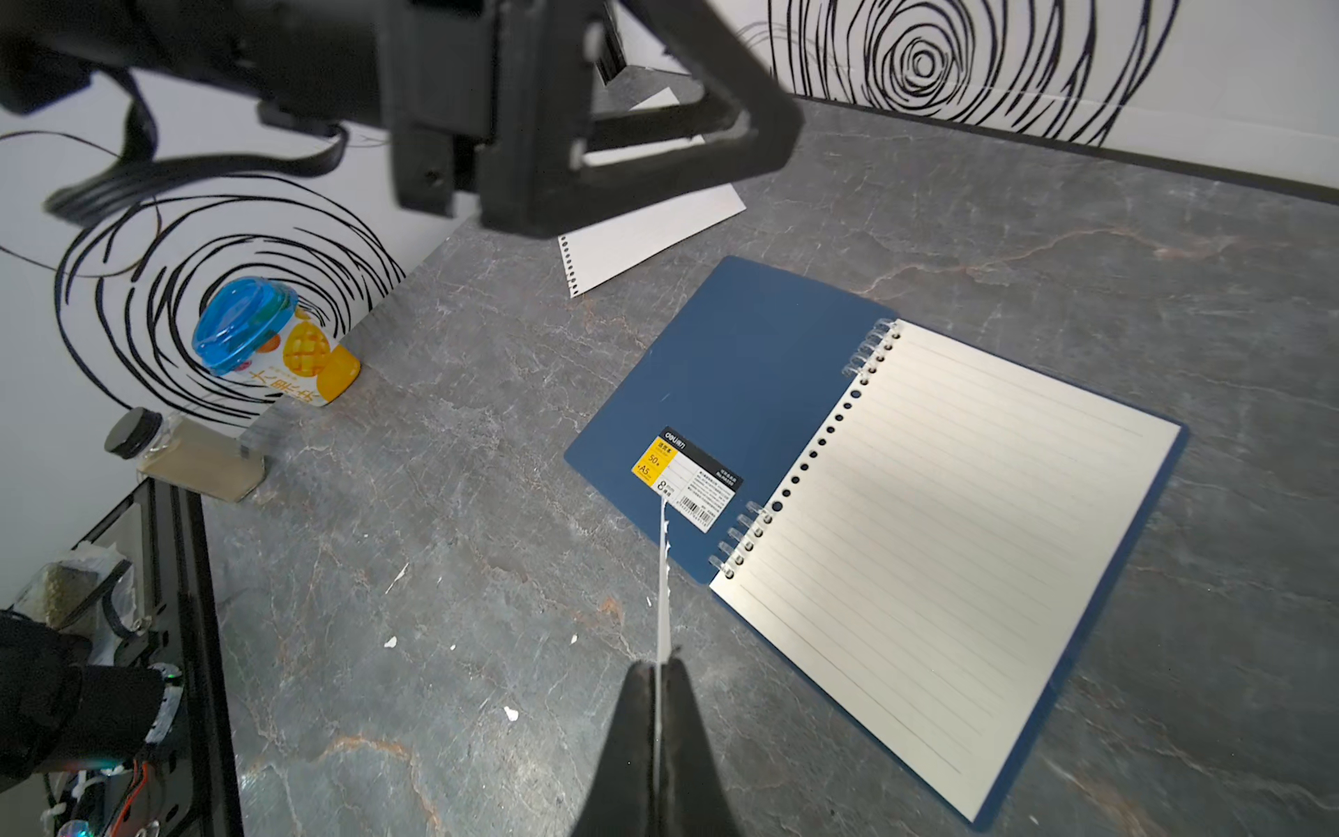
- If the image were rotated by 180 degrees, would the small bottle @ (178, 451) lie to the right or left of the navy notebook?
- right
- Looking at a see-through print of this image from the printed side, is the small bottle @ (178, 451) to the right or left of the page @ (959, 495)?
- left
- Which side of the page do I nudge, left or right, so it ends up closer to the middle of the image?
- right
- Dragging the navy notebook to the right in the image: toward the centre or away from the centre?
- away from the centre
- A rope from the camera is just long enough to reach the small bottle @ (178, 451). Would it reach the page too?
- yes
